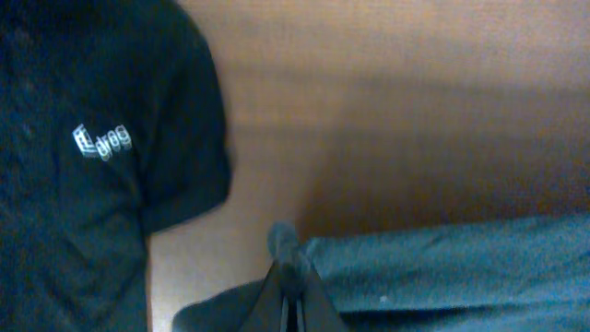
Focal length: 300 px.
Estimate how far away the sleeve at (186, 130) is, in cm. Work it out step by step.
Real size ~ 14.6 cm
Opposite edges: (185, 219), (189, 42)
Size in pixels = sqrt((189 - 185)**2 + (219 - 42)**2) = 177 px
Distance from the camera = focal length * real size / size in pixels = 300 * 14.6 / 177 = 24.7 cm
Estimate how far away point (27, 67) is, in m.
0.245
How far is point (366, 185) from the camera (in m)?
0.260
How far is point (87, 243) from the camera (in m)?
0.244
